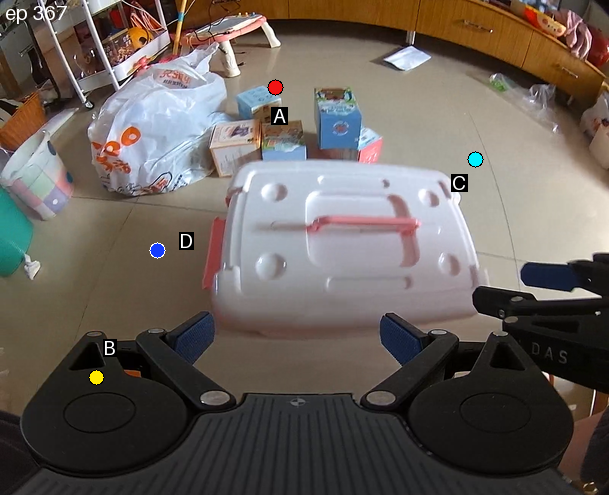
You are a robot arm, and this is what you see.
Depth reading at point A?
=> About 970 mm
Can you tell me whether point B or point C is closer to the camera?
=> Point B
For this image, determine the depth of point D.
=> About 632 mm
